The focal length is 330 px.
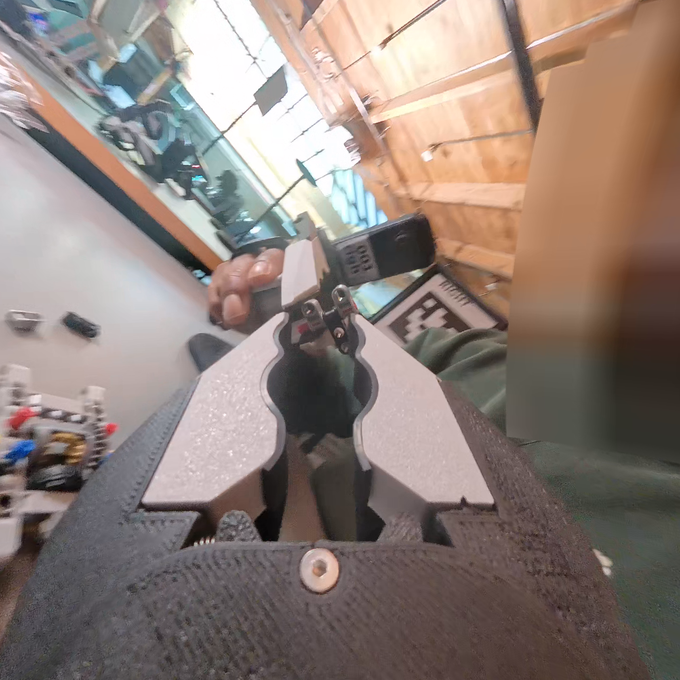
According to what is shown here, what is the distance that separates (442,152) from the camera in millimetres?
4296

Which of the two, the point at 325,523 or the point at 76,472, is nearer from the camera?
the point at 76,472

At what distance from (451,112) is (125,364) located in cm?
452.1

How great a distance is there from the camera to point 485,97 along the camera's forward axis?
10.752 feet

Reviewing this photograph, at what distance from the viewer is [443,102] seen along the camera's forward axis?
12.191 feet

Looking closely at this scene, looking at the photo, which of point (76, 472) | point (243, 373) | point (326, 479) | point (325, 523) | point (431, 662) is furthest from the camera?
point (326, 479)

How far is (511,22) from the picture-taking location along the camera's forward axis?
7.292ft

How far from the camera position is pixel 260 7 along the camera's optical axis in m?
4.214

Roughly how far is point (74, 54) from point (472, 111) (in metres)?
3.688

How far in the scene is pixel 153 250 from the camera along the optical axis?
1.737 feet

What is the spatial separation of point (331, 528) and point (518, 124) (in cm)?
405.4

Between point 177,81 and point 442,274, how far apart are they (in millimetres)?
6214

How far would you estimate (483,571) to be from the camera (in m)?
0.051

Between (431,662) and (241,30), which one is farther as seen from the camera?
(241,30)

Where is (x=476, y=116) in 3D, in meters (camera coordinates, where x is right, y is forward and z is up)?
(1.398, 3.532, 2.313)

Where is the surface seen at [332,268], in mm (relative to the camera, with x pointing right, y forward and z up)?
(-7, 259, 56)

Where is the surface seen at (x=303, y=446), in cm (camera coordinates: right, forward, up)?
(-5.0, 42.5, -14.2)

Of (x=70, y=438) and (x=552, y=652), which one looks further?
(x=70, y=438)

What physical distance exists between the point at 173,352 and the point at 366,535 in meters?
0.241

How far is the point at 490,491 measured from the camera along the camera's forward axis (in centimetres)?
6.7

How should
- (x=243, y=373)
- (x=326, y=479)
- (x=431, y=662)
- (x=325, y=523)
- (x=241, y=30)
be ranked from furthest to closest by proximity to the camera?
1. (x=241, y=30)
2. (x=326, y=479)
3. (x=325, y=523)
4. (x=243, y=373)
5. (x=431, y=662)

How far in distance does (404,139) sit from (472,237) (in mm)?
1691

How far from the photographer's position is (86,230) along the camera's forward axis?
0.368 meters
